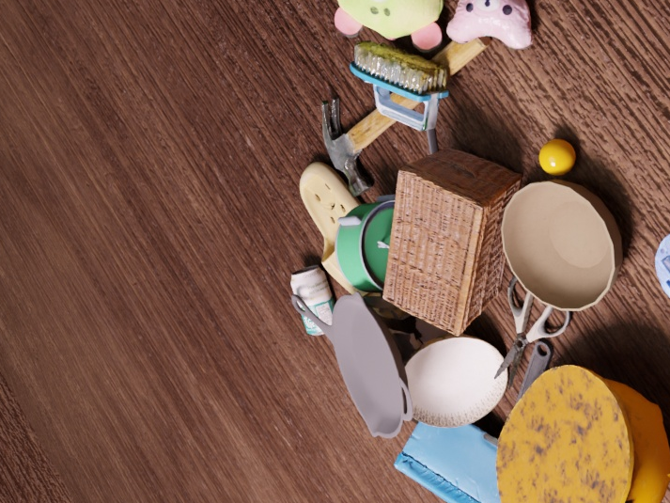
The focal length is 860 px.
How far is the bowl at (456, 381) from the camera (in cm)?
115.1
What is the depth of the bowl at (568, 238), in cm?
97.3
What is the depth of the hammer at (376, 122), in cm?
109.6
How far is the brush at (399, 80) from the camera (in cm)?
103.4
